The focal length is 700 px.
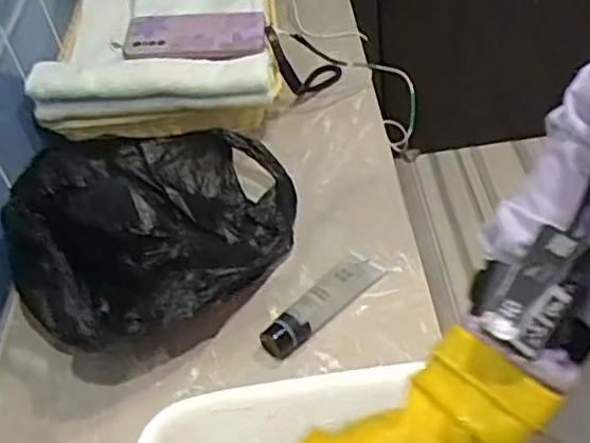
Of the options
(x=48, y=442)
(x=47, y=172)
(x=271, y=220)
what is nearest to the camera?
(x=48, y=442)

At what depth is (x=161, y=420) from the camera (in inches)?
20.26

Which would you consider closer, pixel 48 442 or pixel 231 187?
pixel 48 442

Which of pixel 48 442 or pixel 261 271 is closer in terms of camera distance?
pixel 48 442

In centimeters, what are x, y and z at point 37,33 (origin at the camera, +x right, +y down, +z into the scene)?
(-32.9, -24.1, 90.8)

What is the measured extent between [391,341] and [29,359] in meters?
0.33

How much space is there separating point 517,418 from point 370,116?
0.54 meters

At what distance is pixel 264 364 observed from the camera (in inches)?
24.54

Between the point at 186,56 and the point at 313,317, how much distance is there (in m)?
0.34

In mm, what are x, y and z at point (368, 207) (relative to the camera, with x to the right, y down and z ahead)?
(78, -15, 749)

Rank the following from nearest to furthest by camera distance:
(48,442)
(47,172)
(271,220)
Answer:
(48,442)
(47,172)
(271,220)

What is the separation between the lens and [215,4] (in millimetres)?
1019

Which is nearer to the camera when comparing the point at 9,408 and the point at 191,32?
the point at 9,408

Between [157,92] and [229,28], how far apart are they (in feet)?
0.38

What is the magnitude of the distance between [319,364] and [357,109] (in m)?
0.38

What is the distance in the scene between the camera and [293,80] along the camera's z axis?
872mm

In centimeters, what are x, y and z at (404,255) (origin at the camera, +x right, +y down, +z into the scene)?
(10.9, 3.4, 69.7)

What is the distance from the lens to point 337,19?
1.20 m

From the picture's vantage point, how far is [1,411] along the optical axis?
608 millimetres

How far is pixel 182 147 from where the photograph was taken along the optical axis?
759mm

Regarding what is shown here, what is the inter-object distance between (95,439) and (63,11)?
60.5cm

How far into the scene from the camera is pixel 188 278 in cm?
60.0

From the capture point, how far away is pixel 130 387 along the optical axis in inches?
24.26
